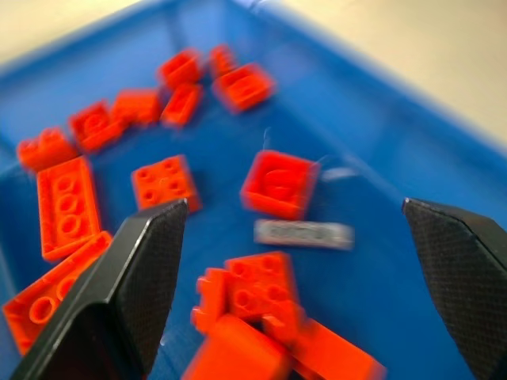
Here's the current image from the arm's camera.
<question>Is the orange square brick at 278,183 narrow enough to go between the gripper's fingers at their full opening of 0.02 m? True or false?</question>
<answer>False.</answer>
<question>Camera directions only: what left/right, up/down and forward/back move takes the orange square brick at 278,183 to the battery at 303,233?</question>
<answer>Right 0.012 m / down 0.027 m / back 0.015 m.</answer>
